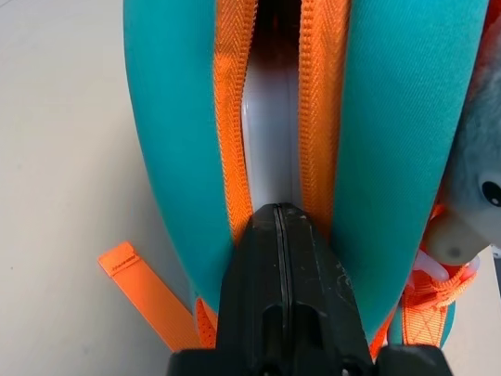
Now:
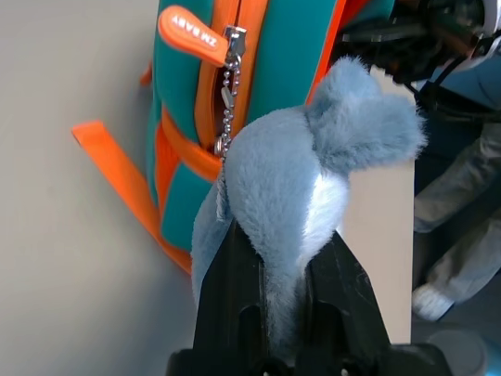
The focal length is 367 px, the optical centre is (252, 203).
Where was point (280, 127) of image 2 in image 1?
moved
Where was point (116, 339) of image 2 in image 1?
out of view
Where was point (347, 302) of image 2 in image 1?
on the gripper
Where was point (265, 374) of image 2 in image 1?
on the gripper
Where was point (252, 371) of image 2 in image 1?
on the gripper
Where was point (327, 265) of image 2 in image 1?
on the gripper
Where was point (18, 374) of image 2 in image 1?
out of view
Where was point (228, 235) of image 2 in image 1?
on the gripper
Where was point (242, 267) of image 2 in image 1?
on the gripper
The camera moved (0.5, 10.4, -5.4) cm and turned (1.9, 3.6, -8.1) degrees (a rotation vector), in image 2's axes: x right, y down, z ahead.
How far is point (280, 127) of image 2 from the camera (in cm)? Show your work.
Same point in image 1: it moved, so can't triangulate
Estimated depth ≈ 10.1 cm
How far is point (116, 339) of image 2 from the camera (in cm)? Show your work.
Same point in image 1: out of view, so can't triangulate
Estimated depth ≈ 20.6 cm
